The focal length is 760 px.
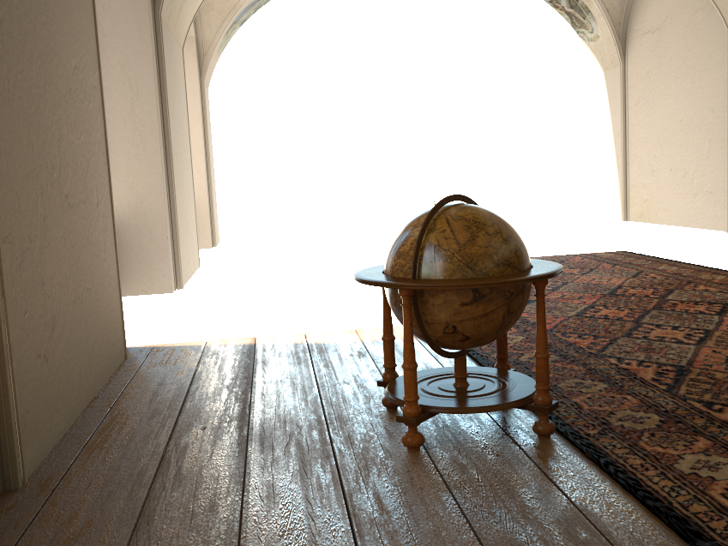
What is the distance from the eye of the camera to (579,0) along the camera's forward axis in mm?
20173

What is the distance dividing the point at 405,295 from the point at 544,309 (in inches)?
32.3

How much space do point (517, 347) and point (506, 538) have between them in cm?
350

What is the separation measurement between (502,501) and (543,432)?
35.3 inches

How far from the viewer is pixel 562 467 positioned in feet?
13.2

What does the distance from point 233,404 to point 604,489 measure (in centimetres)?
276

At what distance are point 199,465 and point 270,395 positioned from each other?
4.49 feet

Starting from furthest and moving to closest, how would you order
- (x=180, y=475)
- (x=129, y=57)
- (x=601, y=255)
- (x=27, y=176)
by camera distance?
(x=601, y=255)
(x=129, y=57)
(x=27, y=176)
(x=180, y=475)

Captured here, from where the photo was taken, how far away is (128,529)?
3553 mm

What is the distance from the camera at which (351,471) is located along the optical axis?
4.13 m

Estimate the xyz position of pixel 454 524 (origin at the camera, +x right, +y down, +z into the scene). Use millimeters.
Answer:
(407, 1136, 3451)

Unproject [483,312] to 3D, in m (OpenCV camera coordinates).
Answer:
(0.68, 0.22, 4.34)

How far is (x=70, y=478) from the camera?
166 inches

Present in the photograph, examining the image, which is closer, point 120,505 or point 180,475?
point 120,505

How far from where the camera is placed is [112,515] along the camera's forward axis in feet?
12.2

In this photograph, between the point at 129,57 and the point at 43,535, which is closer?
the point at 43,535

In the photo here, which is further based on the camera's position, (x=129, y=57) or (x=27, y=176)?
(x=129, y=57)

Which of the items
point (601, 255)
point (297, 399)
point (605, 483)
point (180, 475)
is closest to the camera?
point (605, 483)

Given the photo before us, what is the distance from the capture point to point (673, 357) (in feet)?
19.9

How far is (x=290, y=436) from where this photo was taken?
4729 millimetres

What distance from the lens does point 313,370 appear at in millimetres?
6390

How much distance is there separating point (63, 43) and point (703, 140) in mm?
15096

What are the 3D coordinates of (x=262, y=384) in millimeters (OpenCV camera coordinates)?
(-798, 879, 5988)
